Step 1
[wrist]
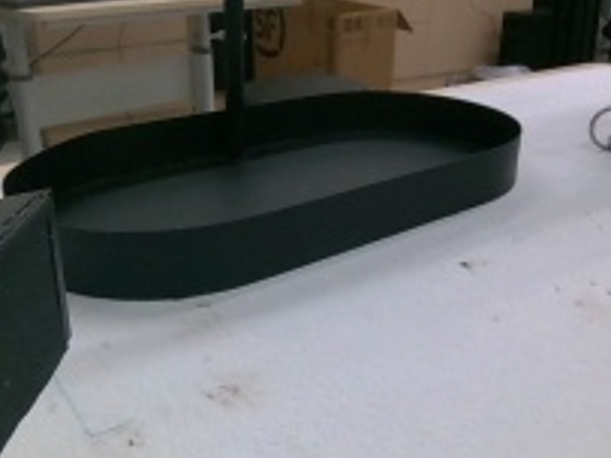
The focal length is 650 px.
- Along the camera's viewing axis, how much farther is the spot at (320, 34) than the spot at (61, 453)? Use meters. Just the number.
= 1.975
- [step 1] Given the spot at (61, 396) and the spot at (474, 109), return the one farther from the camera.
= spot at (474, 109)
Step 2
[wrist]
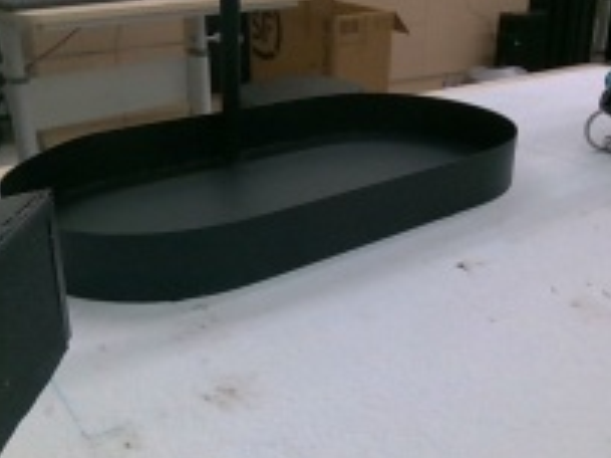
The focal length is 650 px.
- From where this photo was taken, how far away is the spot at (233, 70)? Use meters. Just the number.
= 0.387
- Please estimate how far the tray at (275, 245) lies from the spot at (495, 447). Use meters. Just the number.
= 0.120
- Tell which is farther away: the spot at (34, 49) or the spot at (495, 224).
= spot at (34, 49)
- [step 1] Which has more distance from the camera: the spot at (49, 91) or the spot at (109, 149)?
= spot at (49, 91)
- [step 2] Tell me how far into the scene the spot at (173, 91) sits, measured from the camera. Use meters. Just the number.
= 2.049
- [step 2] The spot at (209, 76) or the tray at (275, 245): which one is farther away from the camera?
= spot at (209, 76)
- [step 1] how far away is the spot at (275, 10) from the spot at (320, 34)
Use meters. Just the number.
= 0.209
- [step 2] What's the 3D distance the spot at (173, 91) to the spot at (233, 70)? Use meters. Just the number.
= 1.738
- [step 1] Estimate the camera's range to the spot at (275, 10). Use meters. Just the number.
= 2.243
